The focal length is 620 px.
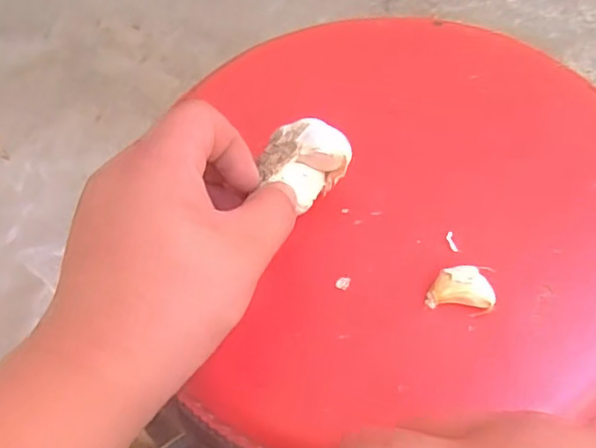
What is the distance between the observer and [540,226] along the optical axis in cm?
30.7

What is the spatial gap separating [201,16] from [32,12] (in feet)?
0.953

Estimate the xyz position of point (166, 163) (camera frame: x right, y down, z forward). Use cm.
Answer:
(-5.2, -2.4, 24.5)

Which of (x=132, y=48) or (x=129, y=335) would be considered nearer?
(x=129, y=335)

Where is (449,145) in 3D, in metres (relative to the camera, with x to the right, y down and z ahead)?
(0.082, -0.042, 0.336)

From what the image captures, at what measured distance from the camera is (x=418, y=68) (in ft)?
1.197

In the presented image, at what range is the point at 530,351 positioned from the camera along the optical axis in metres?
0.279

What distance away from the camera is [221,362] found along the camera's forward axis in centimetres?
28.8

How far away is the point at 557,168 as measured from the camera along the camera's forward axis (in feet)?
1.066

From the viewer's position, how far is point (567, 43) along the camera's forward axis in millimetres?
935

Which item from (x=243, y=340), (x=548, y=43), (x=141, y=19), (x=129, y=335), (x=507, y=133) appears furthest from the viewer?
(x=141, y=19)

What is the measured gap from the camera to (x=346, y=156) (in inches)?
11.66

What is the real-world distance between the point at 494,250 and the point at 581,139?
3.45 inches

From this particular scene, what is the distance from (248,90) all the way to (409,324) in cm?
16.7

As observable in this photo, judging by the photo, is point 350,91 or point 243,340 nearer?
point 243,340

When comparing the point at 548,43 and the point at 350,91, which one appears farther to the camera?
the point at 548,43

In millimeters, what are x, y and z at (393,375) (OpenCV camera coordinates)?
(42, 67, 275)

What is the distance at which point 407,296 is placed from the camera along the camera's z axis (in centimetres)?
29.4

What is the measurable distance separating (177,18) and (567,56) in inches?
24.21

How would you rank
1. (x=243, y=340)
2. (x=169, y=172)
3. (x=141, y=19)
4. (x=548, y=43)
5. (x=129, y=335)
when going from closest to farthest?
(x=129, y=335)
(x=169, y=172)
(x=243, y=340)
(x=548, y=43)
(x=141, y=19)

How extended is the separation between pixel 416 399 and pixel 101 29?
93.2 cm

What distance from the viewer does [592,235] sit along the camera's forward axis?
0.305 m

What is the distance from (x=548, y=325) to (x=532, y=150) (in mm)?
98
